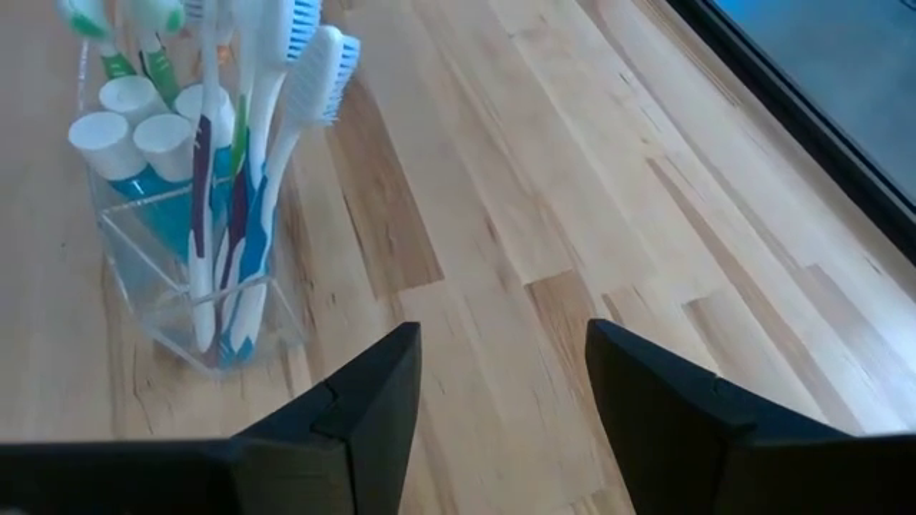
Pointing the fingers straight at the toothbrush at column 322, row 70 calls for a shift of 5 centimeters to the left and 6 centimeters up.
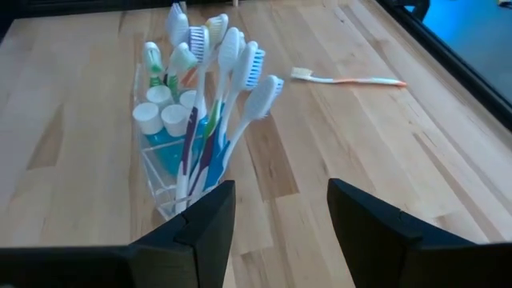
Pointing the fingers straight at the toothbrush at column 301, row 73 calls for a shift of 5 centimeters to the right and 2 centimeters up.
